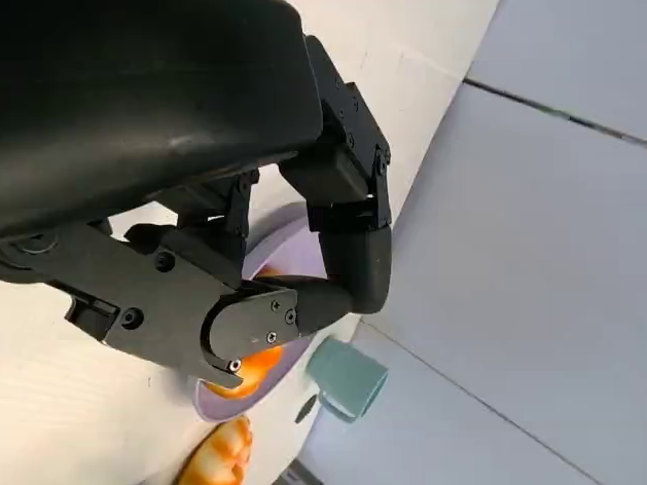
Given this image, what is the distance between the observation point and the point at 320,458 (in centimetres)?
76.3

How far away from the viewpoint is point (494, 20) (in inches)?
19.78

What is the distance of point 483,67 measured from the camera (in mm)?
515

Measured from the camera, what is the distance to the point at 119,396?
0.864 feet

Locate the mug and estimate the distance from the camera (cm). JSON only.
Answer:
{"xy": [347, 379], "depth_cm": 52.2}

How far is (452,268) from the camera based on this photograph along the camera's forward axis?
56.6cm

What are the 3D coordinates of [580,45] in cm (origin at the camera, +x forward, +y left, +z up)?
(45.1, -29.2, 22.5)

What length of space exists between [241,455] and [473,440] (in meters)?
0.35

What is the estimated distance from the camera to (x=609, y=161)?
44.8 cm

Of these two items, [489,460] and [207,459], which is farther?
[489,460]

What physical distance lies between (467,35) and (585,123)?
0.17m

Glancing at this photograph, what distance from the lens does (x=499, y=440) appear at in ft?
1.82

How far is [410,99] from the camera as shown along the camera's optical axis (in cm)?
42.4

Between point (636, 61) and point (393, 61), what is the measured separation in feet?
0.94

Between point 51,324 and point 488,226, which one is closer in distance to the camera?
point 51,324

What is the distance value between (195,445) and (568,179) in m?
0.50

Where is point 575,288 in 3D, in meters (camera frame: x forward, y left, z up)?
(0.481, -0.304, -0.055)

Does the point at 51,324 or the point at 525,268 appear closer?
the point at 51,324
